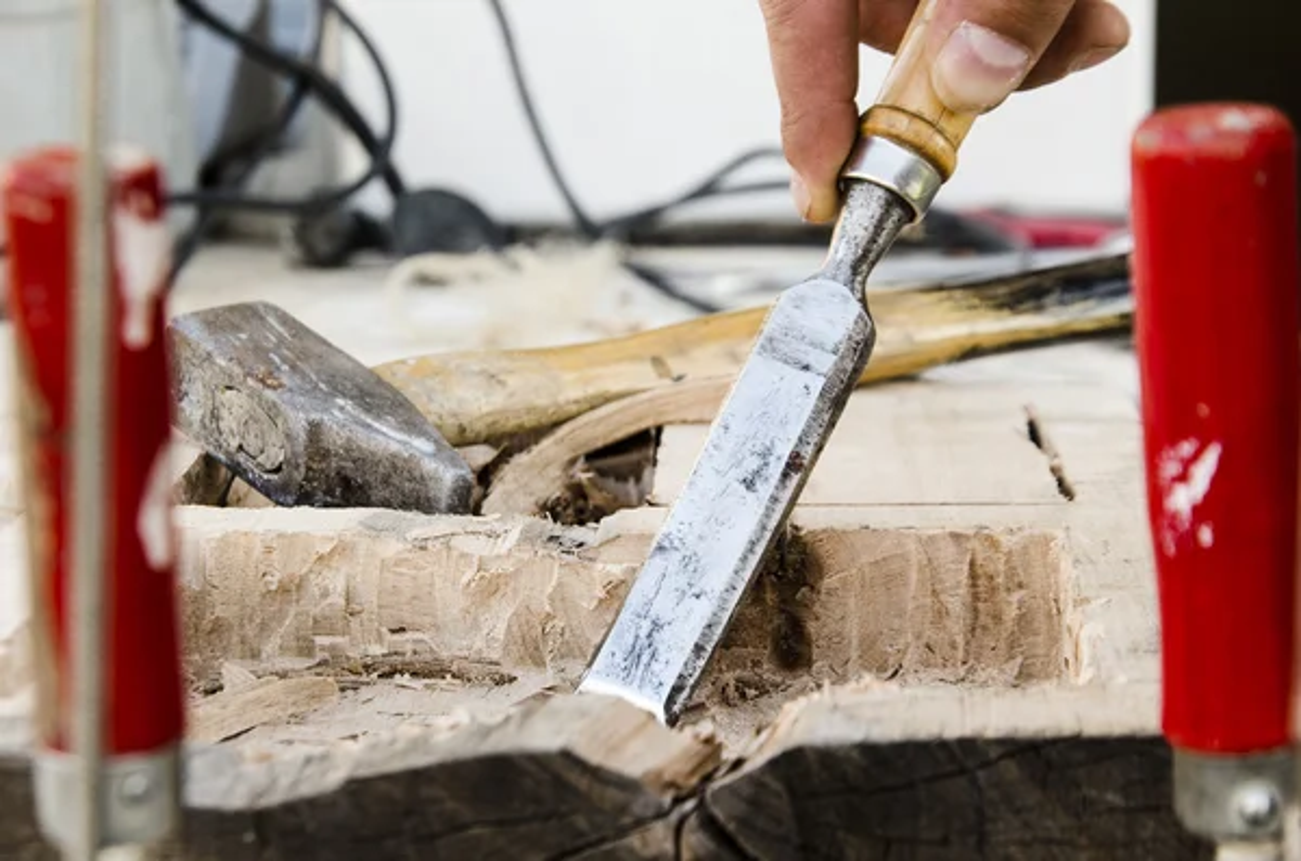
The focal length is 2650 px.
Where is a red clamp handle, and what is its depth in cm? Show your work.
Location: (1224, 410)
Endpoints: (1211, 105), (1230, 749)
Apparent span = √((1230 − 1211)² + (749 − 105)²) = 644 px
Actual span ≈ 11.5 cm
Depth = focal length × actual span / apparent span = 2650 × 11.5 / 644 = 47.3 cm
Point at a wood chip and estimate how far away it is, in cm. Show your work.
Location: (256, 705)
Endpoints: (189, 725), (337, 686)
Apparent span = √((337 − 189)² + (725 − 686)²) = 153 px
Actual span ≈ 3.7 cm
Depth = focal length × actual span / apparent span = 2650 × 3.7 / 153 = 64.1 cm
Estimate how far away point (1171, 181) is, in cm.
46.6
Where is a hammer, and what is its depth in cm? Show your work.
Location: (534, 391)
Endpoints: (183, 423), (1126, 300)
Apparent span = √((1126 − 183)² + (423 − 300)²) = 951 px
Actual span ≈ 26.9 cm
Depth = focal length × actual span / apparent span = 2650 × 26.9 / 951 = 75.0 cm
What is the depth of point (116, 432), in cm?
46.7
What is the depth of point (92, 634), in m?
0.464
